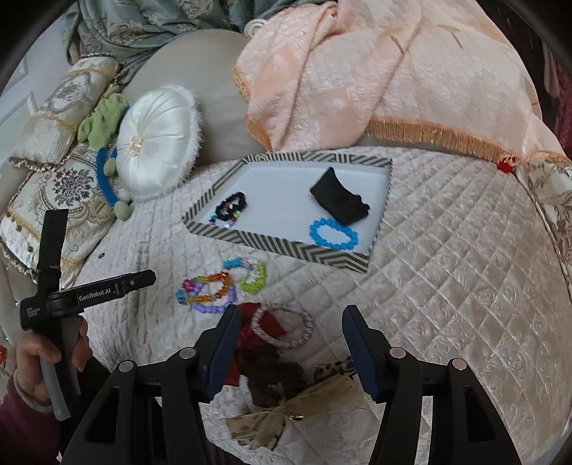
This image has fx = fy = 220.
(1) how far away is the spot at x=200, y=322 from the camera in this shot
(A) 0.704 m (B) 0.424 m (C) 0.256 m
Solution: C
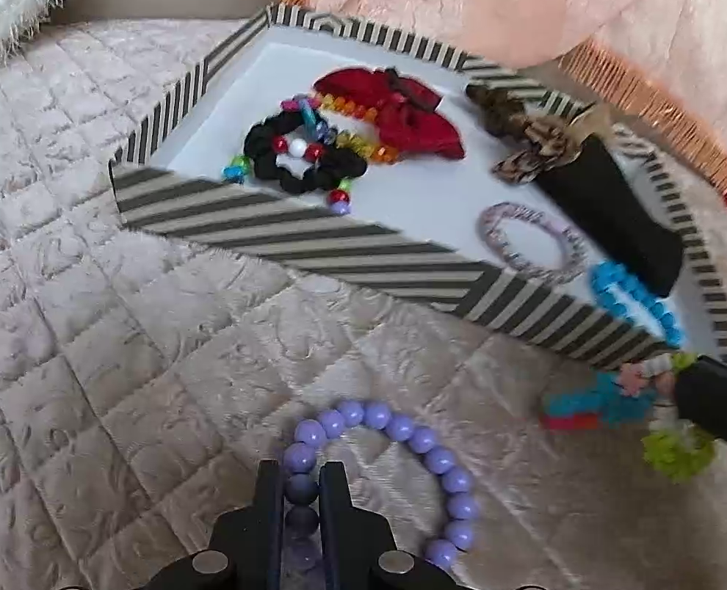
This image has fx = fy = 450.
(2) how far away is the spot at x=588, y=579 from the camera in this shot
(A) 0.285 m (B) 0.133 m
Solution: B
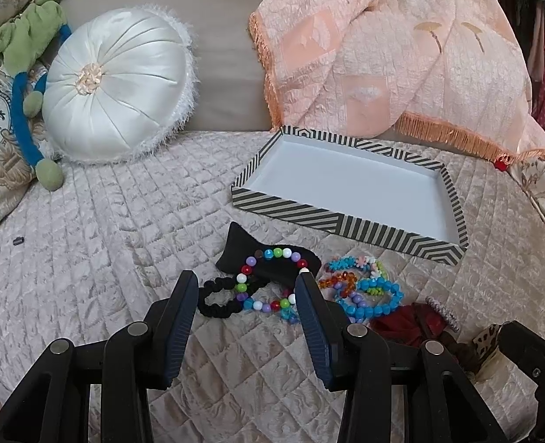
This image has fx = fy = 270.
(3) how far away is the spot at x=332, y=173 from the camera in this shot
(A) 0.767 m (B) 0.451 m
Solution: B
